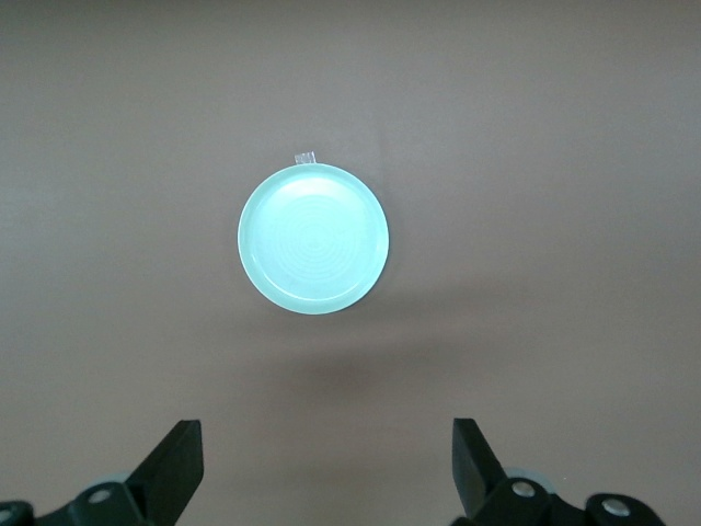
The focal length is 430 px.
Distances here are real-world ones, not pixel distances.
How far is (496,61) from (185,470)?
529 millimetres

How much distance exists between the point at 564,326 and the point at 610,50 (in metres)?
0.335

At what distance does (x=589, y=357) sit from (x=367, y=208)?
344 millimetres

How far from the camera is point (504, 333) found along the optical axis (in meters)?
0.540

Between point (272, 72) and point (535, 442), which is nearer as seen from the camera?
point (272, 72)

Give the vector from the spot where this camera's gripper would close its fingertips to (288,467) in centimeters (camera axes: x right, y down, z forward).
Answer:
(-7.7, 20.6, 40.3)

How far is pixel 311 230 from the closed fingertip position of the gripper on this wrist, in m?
0.381

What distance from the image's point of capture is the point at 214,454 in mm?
566

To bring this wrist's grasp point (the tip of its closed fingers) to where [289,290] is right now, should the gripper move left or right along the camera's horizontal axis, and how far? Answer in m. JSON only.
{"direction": "left", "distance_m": 0.071}

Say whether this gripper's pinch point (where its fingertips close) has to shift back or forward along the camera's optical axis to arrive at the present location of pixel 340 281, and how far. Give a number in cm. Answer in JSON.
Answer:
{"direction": "forward", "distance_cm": 37.0}

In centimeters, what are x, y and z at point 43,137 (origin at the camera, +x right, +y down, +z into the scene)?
(-38.2, -16.0, 51.8)

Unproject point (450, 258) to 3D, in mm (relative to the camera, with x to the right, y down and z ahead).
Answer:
(121, -12, 530)

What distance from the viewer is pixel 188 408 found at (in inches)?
21.97

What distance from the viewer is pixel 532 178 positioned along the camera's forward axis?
0.516 metres

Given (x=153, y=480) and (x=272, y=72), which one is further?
(x=272, y=72)

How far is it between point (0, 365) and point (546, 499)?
27.05 inches

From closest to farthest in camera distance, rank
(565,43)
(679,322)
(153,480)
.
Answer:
(153,480)
(565,43)
(679,322)

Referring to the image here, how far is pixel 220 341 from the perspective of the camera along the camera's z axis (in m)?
0.547

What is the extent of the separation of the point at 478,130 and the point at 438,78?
0.078 m

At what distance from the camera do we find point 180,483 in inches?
5.18

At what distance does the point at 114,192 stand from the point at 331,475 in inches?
18.13

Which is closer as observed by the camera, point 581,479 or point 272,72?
point 272,72

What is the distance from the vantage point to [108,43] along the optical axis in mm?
504

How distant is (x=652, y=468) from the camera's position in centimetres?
56.0

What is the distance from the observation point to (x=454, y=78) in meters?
0.504

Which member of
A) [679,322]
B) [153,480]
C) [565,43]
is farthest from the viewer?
[679,322]

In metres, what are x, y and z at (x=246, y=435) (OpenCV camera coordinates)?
(-0.142, 0.223, 0.562)
